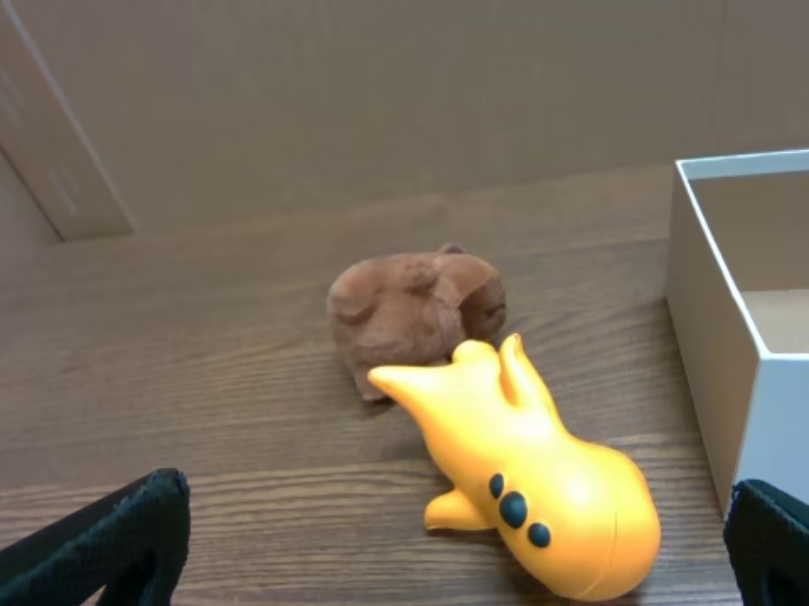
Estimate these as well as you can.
Q1. If this photo were flipped top-to-bottom, would the large orange toy at pixel 553,489 appear to the left or right of the brown plush toy at pixel 418,302?
A1. right

Q2. Which direction word would guide someone correctly about where the large orange toy at pixel 553,489 is relative to the brown plush toy at pixel 418,302, left or right?
A2. right

Q3. Were the two exactly the same model, which would appear tinier in this gripper's view, the large orange toy at pixel 553,489 or the brown plush toy at pixel 418,302?
A3. the brown plush toy

